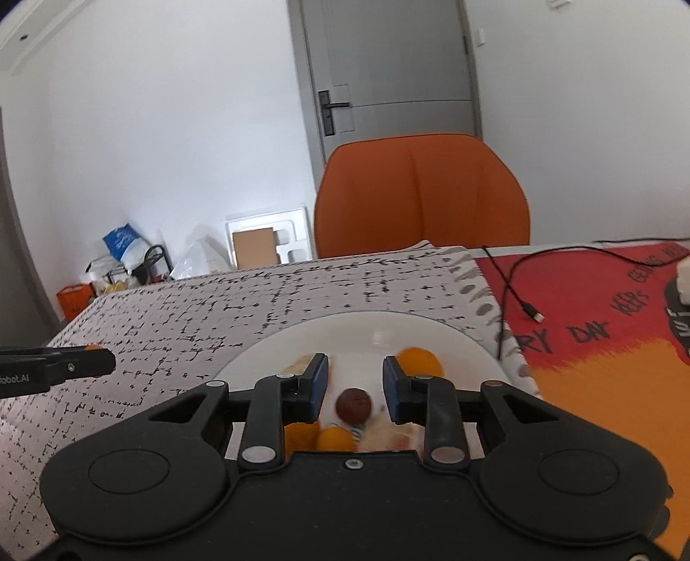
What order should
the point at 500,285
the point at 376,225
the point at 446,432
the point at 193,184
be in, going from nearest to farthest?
the point at 446,432, the point at 500,285, the point at 376,225, the point at 193,184

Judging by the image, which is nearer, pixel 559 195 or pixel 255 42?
pixel 559 195

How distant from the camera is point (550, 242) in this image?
1000 millimetres

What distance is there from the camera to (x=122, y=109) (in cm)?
133.2

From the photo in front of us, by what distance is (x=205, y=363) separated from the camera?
284 millimetres

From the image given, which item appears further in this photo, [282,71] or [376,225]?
[282,71]

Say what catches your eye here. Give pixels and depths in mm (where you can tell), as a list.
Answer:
- black cable (529, 309)
- small dark red fruit (353, 404): 201 mm

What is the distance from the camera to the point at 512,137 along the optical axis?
1.122 metres

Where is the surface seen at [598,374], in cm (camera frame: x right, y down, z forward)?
(20.6, 7.6, 20.7)

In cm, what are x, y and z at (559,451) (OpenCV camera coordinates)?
(4.2, 3.4, 5.0)

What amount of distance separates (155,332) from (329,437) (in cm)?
29.4

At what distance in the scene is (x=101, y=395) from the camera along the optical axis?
246 millimetres

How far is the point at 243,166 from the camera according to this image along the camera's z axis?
5.060 ft

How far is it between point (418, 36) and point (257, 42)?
0.802 m

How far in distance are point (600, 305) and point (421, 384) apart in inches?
12.53

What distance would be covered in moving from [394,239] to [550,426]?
0.640m

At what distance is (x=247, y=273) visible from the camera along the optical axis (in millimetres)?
470

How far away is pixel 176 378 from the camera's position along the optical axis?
0.268 meters
